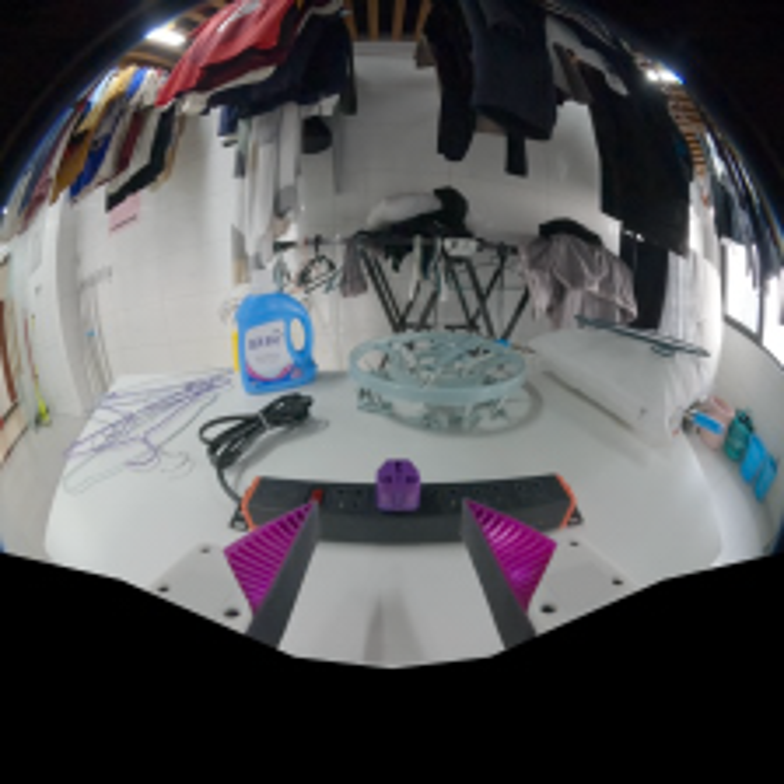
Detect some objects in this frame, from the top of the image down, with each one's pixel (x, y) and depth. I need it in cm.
1. gray shirt: [568, 278]; 96.0 cm
2. black folding drying rack: [404, 316]; 156.4 cm
3. blue detergent bottle: [267, 362]; 54.3 cm
4. black coiled power cord: [288, 411]; 44.0 cm
5. black power strip: [348, 512]; 25.6 cm

